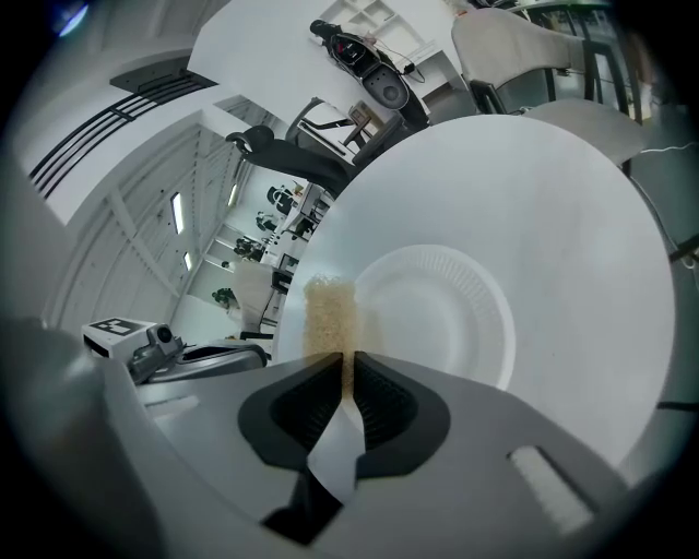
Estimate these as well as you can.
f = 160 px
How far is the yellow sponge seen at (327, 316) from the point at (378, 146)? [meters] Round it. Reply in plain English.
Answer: I get 0.63 m.
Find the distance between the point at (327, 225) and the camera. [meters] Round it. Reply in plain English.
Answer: Its depth is about 0.36 m.
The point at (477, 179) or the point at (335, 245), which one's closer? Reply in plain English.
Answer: It looks like the point at (477, 179) is nearer.
